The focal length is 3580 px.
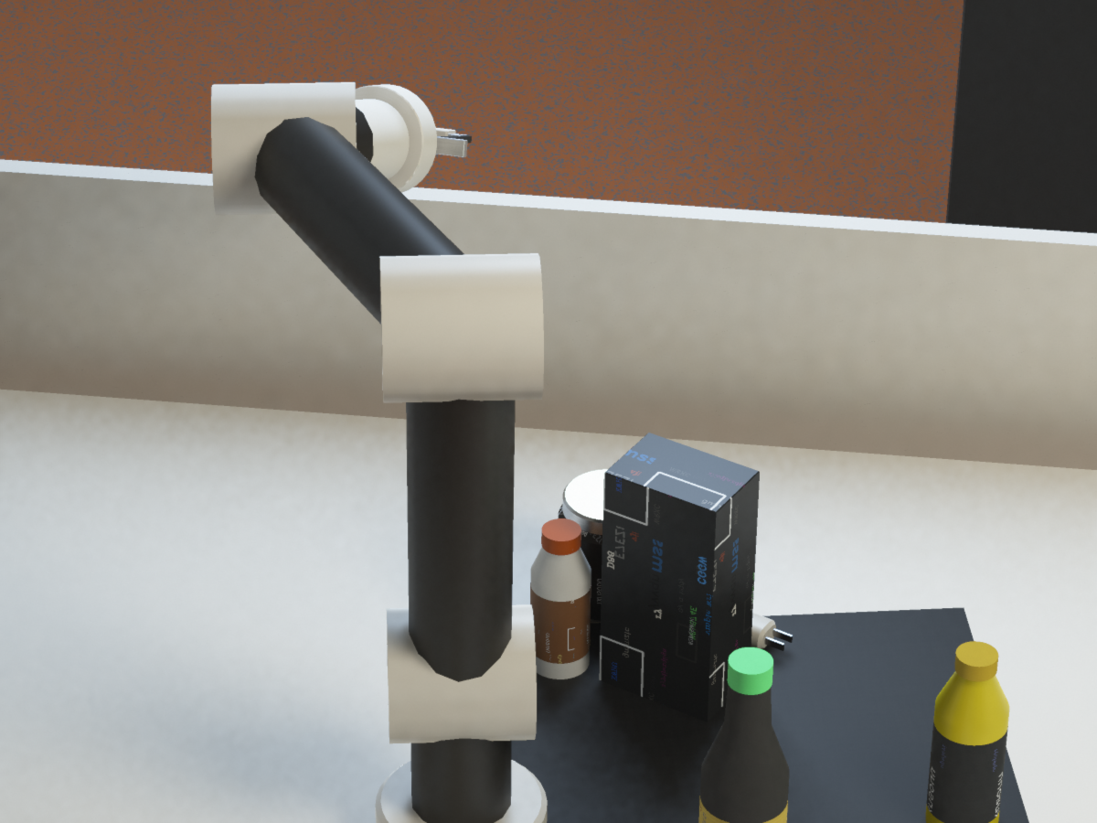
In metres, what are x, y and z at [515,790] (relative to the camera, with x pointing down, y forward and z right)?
(0.272, 2.575, -0.024)

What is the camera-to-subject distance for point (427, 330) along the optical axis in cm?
225.0

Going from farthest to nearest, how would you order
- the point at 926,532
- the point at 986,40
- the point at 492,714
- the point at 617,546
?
the point at 986,40 → the point at 926,532 → the point at 617,546 → the point at 492,714

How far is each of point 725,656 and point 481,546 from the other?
1.217 ft

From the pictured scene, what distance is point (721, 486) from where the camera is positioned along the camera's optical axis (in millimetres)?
2623

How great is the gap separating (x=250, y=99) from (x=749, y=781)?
59.6 centimetres

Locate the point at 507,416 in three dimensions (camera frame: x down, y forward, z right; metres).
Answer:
(0.003, 2.324, -0.026)

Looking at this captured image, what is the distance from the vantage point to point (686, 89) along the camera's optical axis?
539.0 centimetres

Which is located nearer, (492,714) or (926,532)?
(492,714)

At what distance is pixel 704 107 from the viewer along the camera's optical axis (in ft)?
17.53

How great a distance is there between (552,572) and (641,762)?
0.517ft

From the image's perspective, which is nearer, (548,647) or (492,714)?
(492,714)

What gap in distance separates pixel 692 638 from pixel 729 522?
10.2 centimetres

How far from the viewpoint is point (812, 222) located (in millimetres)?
2966

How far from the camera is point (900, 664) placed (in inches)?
108.77

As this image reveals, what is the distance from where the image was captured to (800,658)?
2.77 m

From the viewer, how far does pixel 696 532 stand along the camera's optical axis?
2614mm
